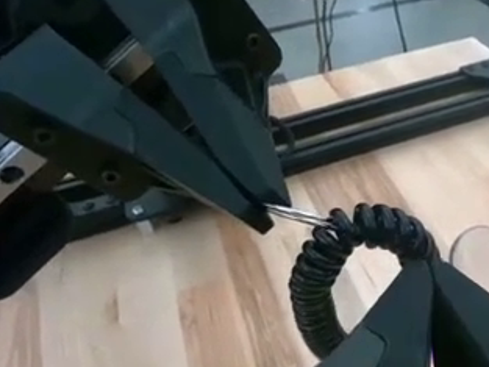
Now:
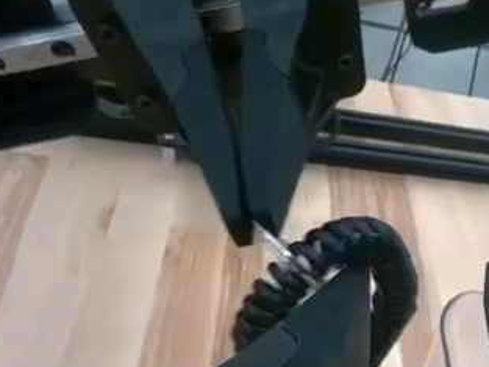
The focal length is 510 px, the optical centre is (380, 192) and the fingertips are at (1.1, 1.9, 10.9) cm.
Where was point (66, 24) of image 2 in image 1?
[0, 150]
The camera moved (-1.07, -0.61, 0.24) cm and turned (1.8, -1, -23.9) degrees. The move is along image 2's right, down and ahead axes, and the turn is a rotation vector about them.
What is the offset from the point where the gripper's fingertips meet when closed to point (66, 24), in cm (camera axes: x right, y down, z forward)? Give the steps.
Match in image 1: (0, 150)
Lens distortion: small
Corrected for the turn = (0, 150) rotated by (-1.8, 1, 23.9) degrees = (61, 20)
Parallax in x = 61 − 66 = -5 px, too small to triangulate
Depth ≈ 15.1 cm
Right of the camera = (x − centre x) × depth / focal length = (66 − 380) × 15.1 / 510 = -9.3 cm
Down from the camera = (y − centre y) × depth / focal length = (24 − 192) × 15.1 / 510 = -5.0 cm
From the fingertips = (right, down, depth) − fingertips = (-9.3, -5.0, 15.1) − (1.1, 1.9, 10.9) = (-10.4, -6.9, 4.2) cm
If I closed now, would that point be between the fingertips? no
